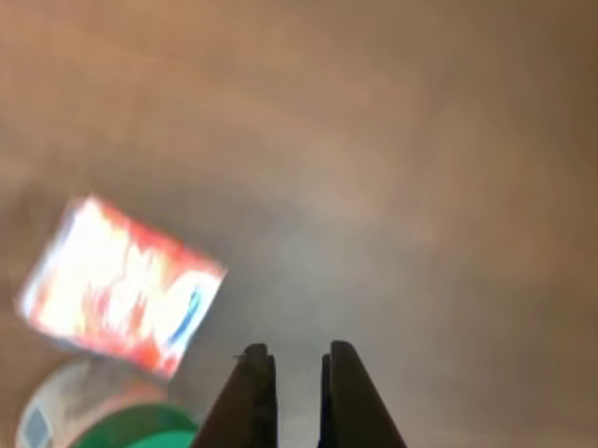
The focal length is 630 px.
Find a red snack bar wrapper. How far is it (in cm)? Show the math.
Location: (120, 290)
Opposite edges: (46, 253), (194, 332)
Size in pixels = sqrt((194 - 46)^2 + (332 - 253)^2) = 168 px
Real size: about 7.5 cm
Depth = focal length * real size / size in pixels = 630 * 7.5 / 168 = 28.1 cm
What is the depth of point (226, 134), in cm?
32.1
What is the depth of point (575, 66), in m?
0.488
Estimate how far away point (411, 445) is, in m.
0.408
